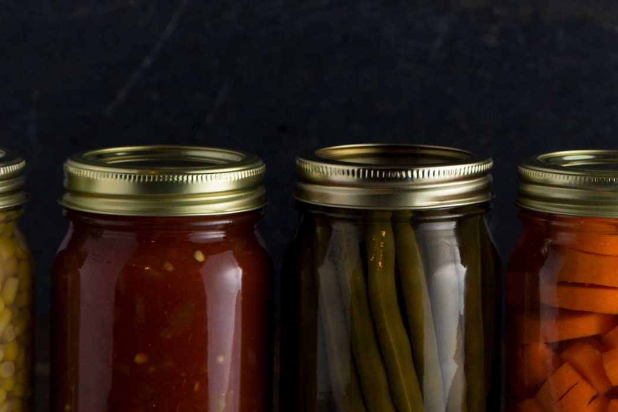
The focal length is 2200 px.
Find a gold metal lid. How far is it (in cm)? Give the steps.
Position in the image: (164, 182)
Edge pixels: (65, 182), (261, 182)
Size in pixels = 261 - 65 = 196 px
Physical size ≈ 7.1 cm
Depth = focal length · physical size / size in pixels = 2200 · 7.1 / 196 = 79.7 cm
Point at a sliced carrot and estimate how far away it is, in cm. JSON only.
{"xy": [611, 270], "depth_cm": 80.1}
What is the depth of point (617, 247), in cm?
80.5
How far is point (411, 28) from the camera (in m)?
1.043
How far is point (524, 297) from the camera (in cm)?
82.1
